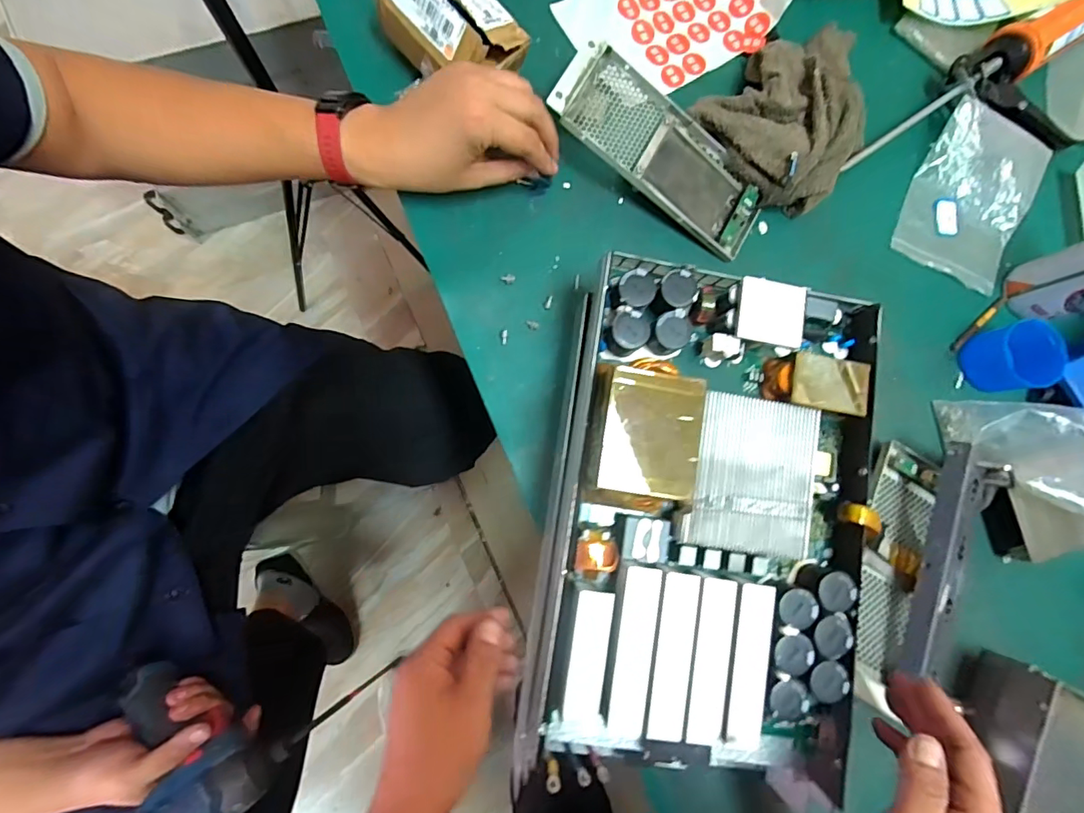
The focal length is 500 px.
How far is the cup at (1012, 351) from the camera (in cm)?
48.8
